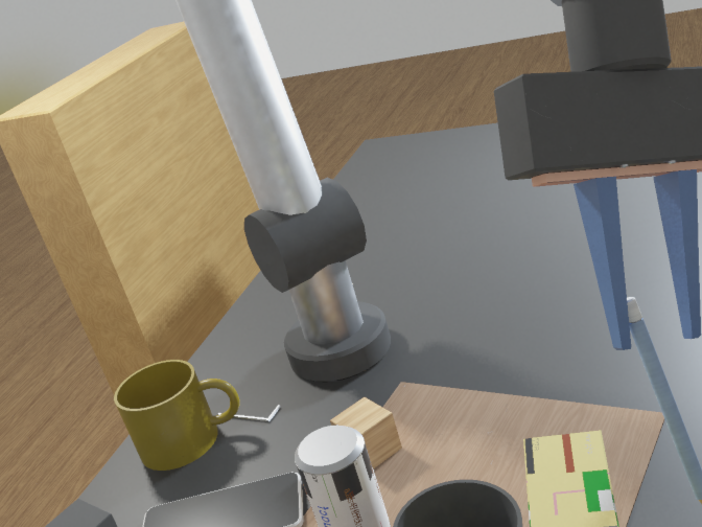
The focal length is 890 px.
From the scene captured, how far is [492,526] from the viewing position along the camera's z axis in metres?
0.624

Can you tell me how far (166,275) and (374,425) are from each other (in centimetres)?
119.7

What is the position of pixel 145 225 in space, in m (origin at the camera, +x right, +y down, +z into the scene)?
(-0.434, -0.081, 1.867)

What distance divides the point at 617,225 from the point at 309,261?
0.437m

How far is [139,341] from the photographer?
1.851 metres

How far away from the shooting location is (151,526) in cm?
81.6

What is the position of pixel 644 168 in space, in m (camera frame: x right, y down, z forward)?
(0.174, -0.056, 0.534)

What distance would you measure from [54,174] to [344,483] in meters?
1.244

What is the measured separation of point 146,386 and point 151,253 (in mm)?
967

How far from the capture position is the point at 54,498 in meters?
2.301

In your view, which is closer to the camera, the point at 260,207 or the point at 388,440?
the point at 388,440

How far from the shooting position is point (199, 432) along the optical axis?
2.968 ft

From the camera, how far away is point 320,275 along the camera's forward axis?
0.937m

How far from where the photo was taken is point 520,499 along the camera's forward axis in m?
0.744

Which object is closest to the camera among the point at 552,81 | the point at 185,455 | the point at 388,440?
the point at 552,81

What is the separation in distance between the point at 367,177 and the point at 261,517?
0.791m

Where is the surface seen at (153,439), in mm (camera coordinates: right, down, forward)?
(-199, 177, 887)

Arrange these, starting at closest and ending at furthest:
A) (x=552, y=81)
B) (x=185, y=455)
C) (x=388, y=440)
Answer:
(x=552, y=81) → (x=388, y=440) → (x=185, y=455)

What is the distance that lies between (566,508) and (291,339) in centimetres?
56.3

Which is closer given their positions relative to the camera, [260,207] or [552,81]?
[552,81]

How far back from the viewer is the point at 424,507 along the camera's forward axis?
62.2cm

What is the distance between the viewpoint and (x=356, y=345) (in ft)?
3.142
